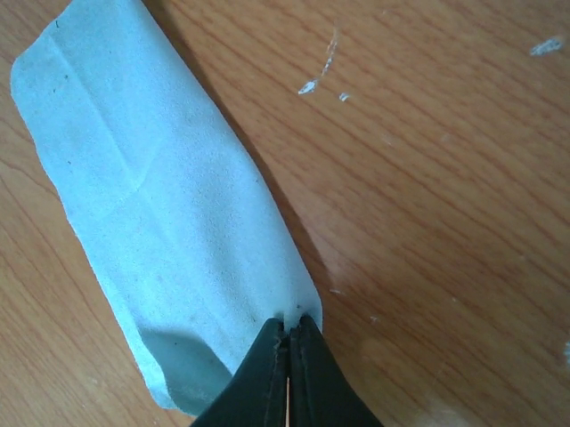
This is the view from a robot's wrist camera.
Which has the lower depth value, the spot at pixel (x=347, y=125) or the spot at pixel (x=140, y=395)? -> Looking at the spot at pixel (x=347, y=125) and the spot at pixel (x=140, y=395), the camera sits closer to the spot at pixel (x=347, y=125).
What depth does the camera see the light blue square cloth at pixel (x=170, y=205) at in cm? -> The light blue square cloth at pixel (x=170, y=205) has a depth from the camera of 10.4 centimeters.
is the spot at pixel (x=347, y=105) closer than 4 centimeters to the camera
Yes or no? -> no
